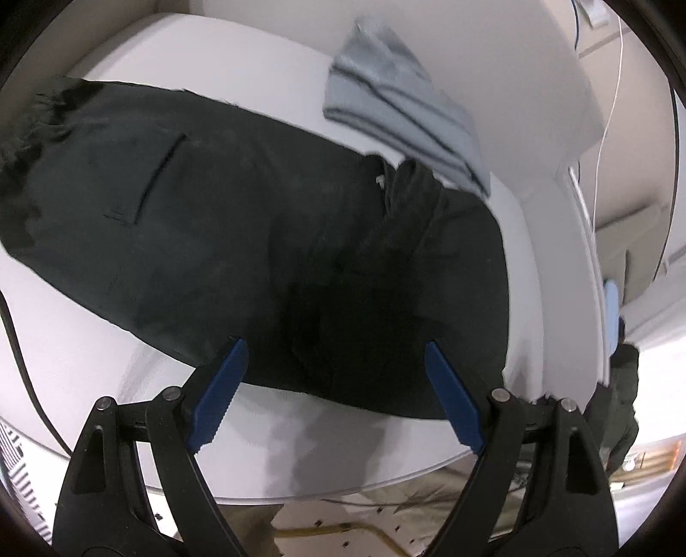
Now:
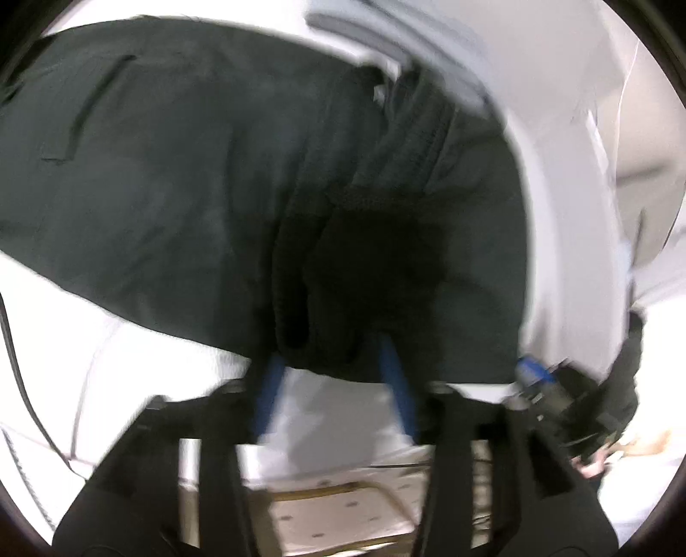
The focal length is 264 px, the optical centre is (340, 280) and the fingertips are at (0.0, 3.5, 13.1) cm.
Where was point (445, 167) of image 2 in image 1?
[430, 240]
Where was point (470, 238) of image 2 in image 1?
[452, 296]
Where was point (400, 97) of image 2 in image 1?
[398, 189]
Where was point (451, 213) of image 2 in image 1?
[435, 275]
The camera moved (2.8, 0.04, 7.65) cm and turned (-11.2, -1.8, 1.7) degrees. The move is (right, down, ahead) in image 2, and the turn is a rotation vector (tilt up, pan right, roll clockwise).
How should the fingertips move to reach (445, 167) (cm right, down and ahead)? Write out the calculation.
Match in image 1: (430, 240)
Lens distortion: too large to triangulate
Depth by eye: about 21.3 cm
Right of the camera: about 9.6 cm
Down from the camera: about -10.3 cm
Offset = (right, down, depth) - fingertips = (9.6, -10.3, 21.3) - (0.0, 3.5, 13.1) = (9.6, -13.8, 8.2) cm
If I closed now, would that point be between the fingertips? no
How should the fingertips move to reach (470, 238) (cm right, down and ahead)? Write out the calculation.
Match in image 1: (452, 296)
Lens distortion: small
Corrected for the turn = (452, 296) rotated by (11.2, 1.8, -1.7) degrees = (463, 240)
Shift in x = 463 - 470 = -7 px, too small to triangulate
Depth by eye: about 22.4 cm
Right of the camera: about 12.1 cm
Down from the camera: about -4.0 cm
Offset = (right, down, depth) - fingertips = (12.1, -4.0, 22.4) - (0.0, 3.5, 13.1) = (12.1, -7.5, 9.3) cm
If I closed now, would that point be between the fingertips? no
